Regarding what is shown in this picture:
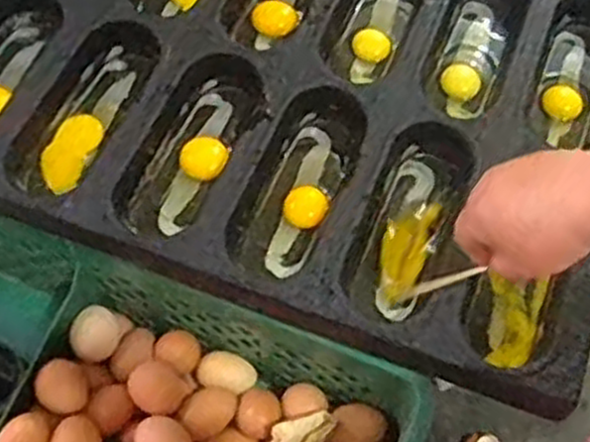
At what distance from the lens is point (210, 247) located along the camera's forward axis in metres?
0.613

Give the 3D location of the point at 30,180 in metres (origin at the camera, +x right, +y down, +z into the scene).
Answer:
(-0.213, -0.034, 0.667)

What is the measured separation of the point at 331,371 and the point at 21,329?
0.387 m

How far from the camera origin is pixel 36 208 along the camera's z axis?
637mm

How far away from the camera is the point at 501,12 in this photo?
75.4 cm

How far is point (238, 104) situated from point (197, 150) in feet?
0.217

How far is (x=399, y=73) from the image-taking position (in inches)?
26.93

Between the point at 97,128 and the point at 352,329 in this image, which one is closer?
the point at 352,329

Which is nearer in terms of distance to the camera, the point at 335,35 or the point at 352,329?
the point at 352,329

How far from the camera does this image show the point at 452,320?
0.570 metres

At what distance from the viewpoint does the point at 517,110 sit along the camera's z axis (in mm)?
686

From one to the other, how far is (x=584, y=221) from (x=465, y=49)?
0.363 meters

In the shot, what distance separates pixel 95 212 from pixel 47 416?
0.598 feet

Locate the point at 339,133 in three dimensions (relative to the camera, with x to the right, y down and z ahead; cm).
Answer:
(4.1, -7.8, 69.8)

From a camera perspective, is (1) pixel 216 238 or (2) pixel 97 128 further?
(2) pixel 97 128

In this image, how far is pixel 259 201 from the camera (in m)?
0.655

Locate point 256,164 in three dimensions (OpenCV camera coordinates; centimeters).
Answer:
(-3.0, -4.8, 65.8)

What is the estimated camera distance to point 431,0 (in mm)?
714

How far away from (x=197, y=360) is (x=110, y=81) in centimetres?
26.5

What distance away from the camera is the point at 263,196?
2.154ft

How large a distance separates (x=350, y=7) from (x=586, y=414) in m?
0.914
